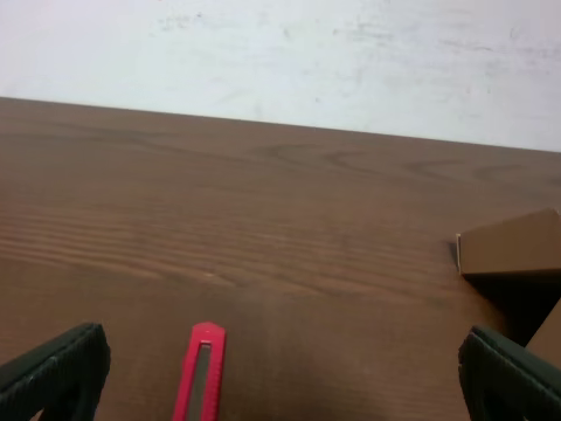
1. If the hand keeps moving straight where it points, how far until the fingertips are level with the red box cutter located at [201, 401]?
0.085 m.
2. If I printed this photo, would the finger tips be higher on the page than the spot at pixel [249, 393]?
Yes.
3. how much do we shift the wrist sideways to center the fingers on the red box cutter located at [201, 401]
0.048 m to the left.
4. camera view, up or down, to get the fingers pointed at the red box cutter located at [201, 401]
Down.
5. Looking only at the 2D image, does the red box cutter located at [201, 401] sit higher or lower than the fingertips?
Lower.
